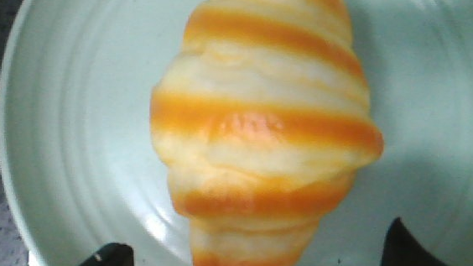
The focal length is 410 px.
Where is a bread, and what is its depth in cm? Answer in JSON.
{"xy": [263, 131], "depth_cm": 12.8}
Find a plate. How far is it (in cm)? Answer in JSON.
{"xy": [96, 37], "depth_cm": 17.3}
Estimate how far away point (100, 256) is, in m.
0.10
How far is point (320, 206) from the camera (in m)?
0.14
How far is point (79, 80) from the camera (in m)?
0.17
